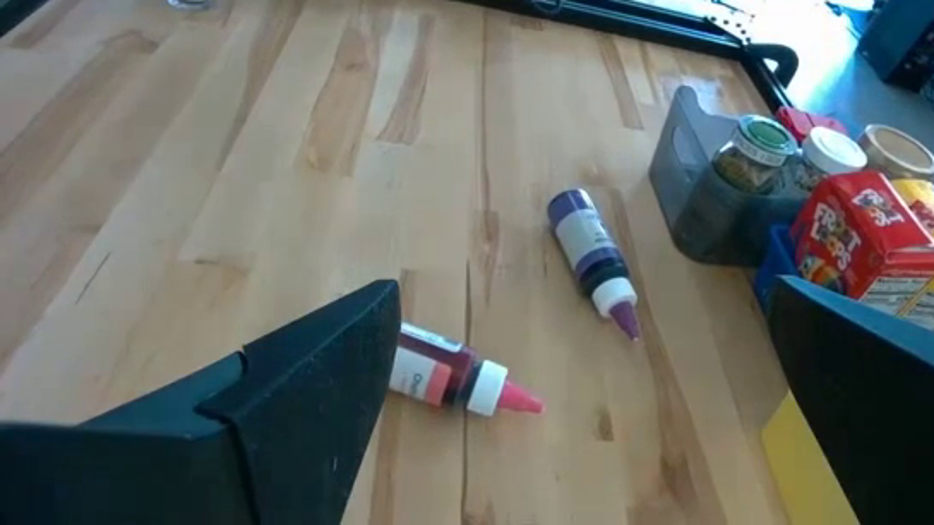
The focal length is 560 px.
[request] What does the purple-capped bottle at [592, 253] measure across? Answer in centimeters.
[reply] 3.4 centimeters.
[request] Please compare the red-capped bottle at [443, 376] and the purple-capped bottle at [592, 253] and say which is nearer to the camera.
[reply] The red-capped bottle.
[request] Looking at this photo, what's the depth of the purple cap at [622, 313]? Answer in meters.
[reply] 0.364 meters.
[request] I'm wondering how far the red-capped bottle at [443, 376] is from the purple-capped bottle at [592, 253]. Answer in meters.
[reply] 0.138 meters.
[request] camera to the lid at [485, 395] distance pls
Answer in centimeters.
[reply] 29.4 centimeters.
